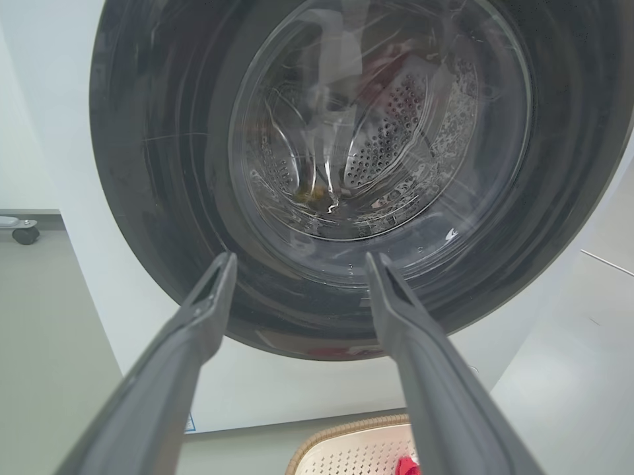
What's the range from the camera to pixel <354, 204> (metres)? 0.405 metres
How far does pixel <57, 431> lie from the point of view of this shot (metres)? 0.453 metres
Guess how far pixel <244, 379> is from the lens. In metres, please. 0.463 metres
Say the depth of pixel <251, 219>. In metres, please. 0.342 metres
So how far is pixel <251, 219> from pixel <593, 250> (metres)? 1.499 metres
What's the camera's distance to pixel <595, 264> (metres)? 1.225 metres
